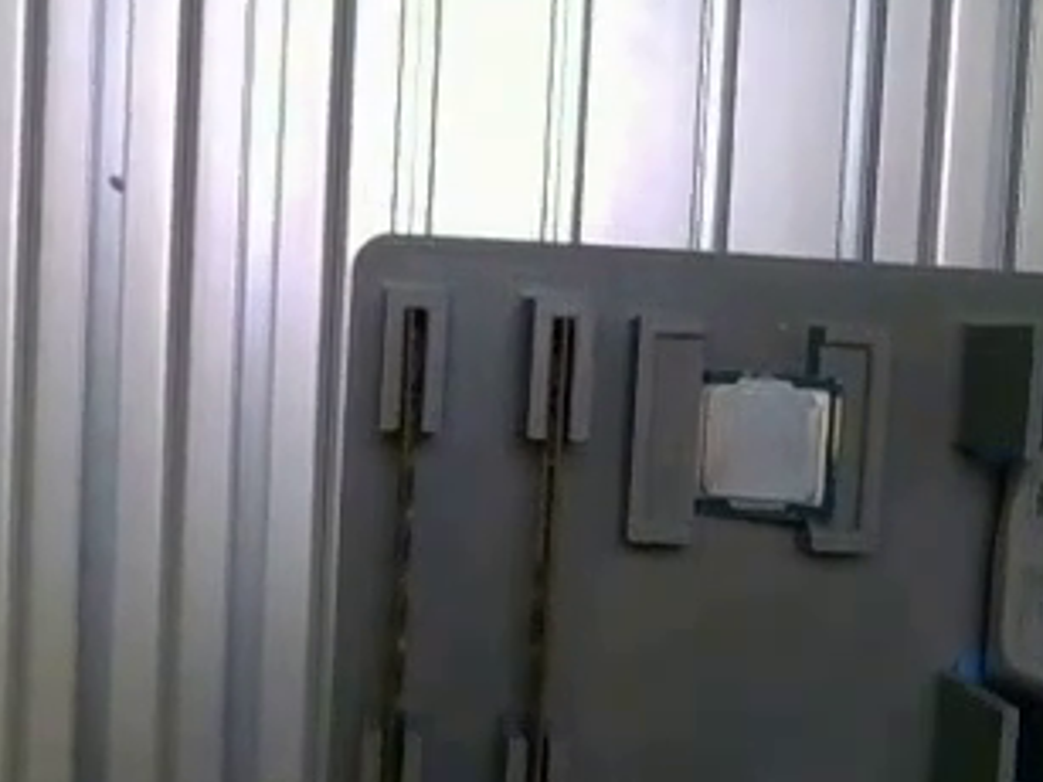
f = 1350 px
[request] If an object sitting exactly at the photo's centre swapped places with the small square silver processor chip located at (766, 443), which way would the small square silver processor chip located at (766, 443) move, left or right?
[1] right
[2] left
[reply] [2]
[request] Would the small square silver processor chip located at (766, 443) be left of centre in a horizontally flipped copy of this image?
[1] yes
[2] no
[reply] [1]
